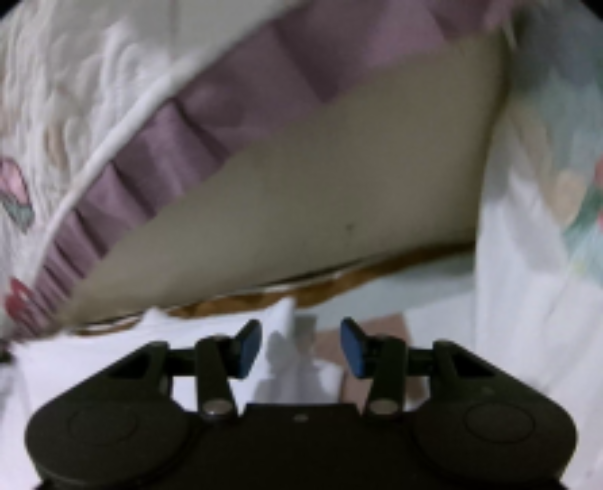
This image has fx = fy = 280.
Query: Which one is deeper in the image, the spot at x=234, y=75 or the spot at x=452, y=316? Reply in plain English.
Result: Between the spot at x=452, y=316 and the spot at x=234, y=75, the greater distance from the camera belongs to the spot at x=452, y=316.
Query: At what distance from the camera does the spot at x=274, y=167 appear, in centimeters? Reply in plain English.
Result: The depth at the spot at x=274, y=167 is 18.5 cm.
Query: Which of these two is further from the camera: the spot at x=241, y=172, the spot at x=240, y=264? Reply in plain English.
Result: Between the spot at x=240, y=264 and the spot at x=241, y=172, the one that lies farther from the camera is the spot at x=240, y=264.
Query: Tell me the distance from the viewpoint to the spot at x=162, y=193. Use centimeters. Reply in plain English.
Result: The picture puts the spot at x=162, y=193 at a depth of 17.7 cm.
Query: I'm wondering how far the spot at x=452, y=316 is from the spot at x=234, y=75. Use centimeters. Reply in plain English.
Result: The real-world distance between the spot at x=234, y=75 and the spot at x=452, y=316 is approximately 21.0 cm.
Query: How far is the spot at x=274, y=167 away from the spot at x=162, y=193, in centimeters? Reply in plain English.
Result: The straight-line distance between the spot at x=274, y=167 and the spot at x=162, y=193 is 8.2 cm.
